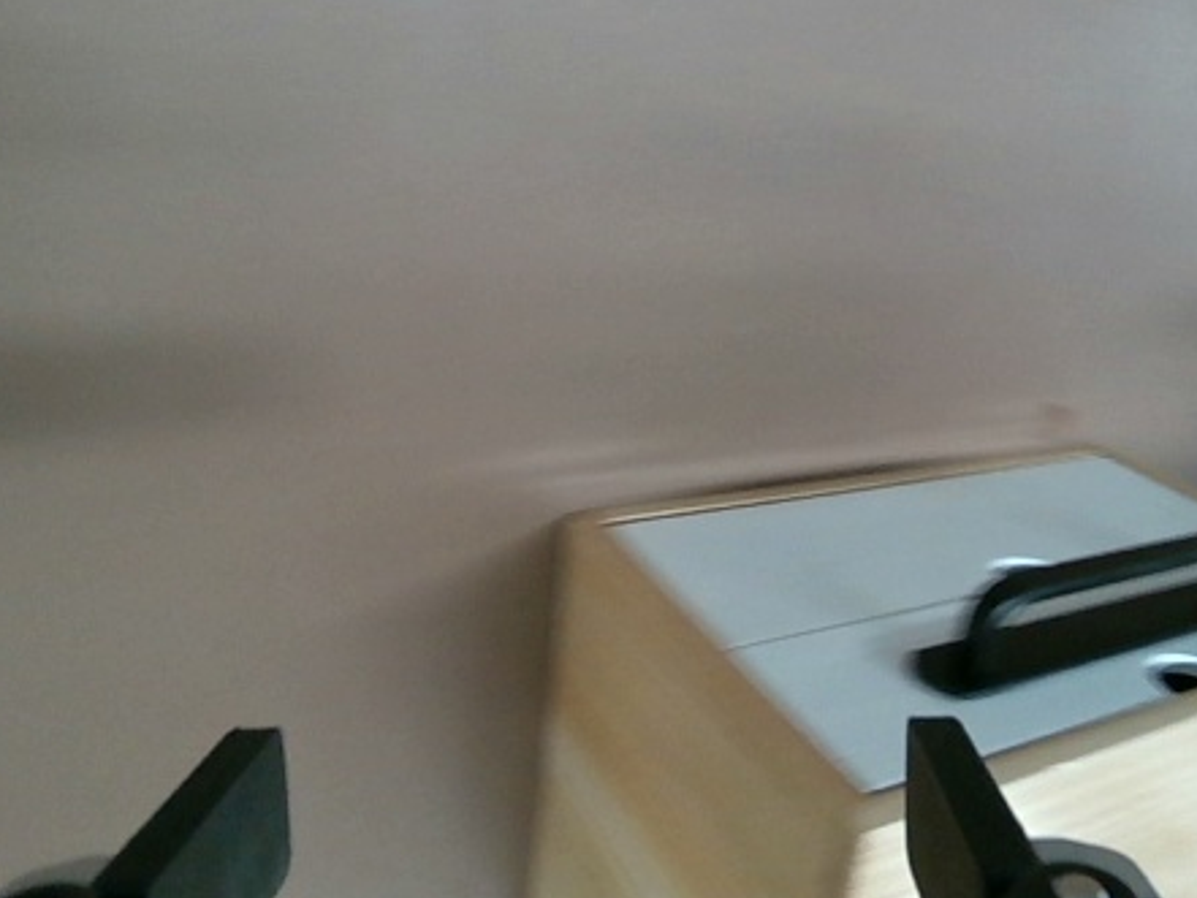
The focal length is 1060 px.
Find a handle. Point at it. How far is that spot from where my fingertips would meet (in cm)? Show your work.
Where the fingertips would meet: at (602, 742), depth ≈ 16.4 cm
Handle: at (994, 657), depth ≈ 36.3 cm
Ahead = object depth - fingertip depth = 36.3 - 16.4 = 19.9 cm
Right of the fingertips ≈ 12.3 cm
Down from the fingertips ≈ 4.6 cm
Distance = √(ahead² + right² + down²) = √(19.9² + 12.3² + 4.6²) = 23.8 cm
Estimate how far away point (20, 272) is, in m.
0.332
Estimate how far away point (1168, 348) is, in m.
0.630
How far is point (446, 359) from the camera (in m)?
0.411
